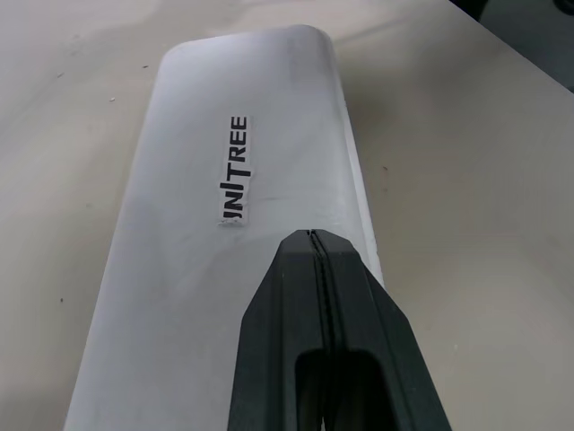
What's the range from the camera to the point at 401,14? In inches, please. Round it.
8 inches
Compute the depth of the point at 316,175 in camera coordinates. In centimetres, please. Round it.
13 centimetres
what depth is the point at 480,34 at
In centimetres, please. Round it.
19 centimetres
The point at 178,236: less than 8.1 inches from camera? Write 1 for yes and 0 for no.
1
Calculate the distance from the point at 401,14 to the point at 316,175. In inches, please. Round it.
6 inches
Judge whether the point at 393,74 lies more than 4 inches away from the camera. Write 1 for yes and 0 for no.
1
